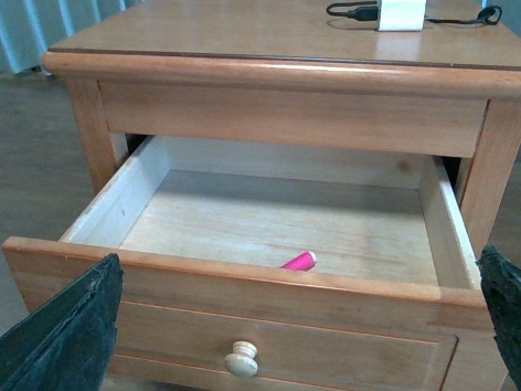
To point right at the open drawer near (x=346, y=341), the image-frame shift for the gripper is down.
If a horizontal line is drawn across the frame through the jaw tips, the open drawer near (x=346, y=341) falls below it.
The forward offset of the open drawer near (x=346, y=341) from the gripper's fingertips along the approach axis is 13.0 centimeters.
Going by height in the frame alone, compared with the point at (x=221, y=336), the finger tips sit higher.
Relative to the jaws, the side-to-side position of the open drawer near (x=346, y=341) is 5.4 centimeters right.
